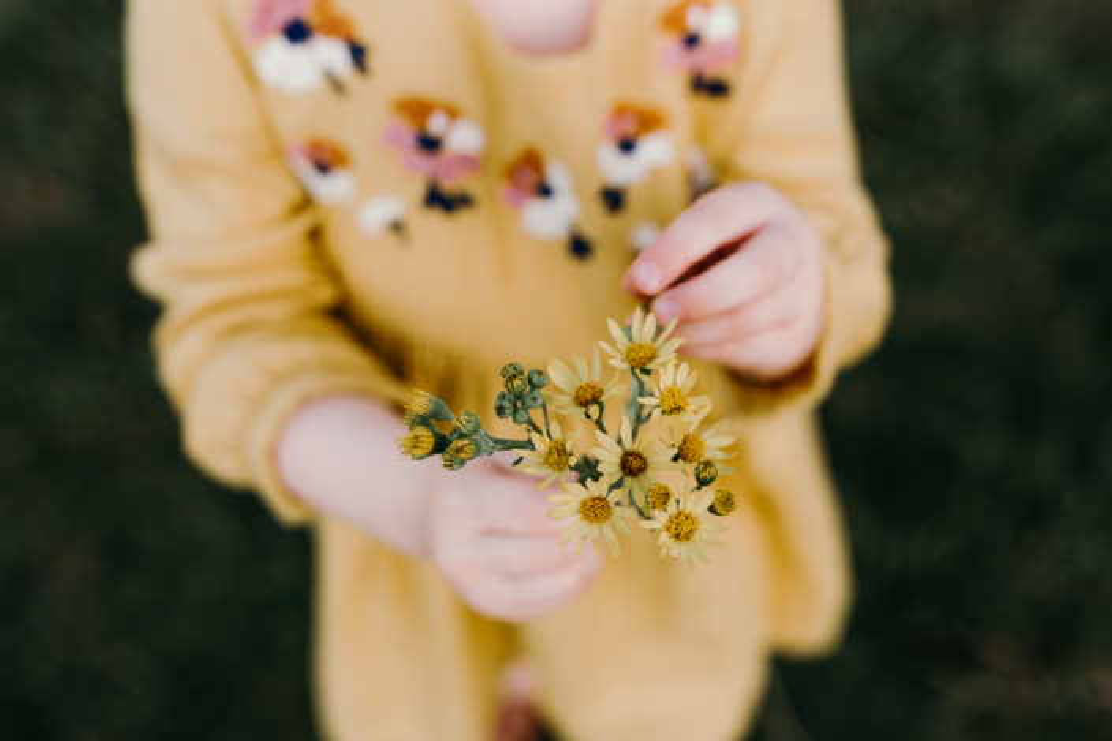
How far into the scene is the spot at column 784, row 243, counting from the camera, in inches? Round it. 18in
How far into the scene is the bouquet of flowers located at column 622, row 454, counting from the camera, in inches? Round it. 15in
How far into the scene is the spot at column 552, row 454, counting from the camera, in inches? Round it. 14in
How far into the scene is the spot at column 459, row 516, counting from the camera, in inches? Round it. 19in
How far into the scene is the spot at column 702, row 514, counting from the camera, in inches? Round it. 14in
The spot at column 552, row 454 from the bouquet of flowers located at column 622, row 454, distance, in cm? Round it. 2cm
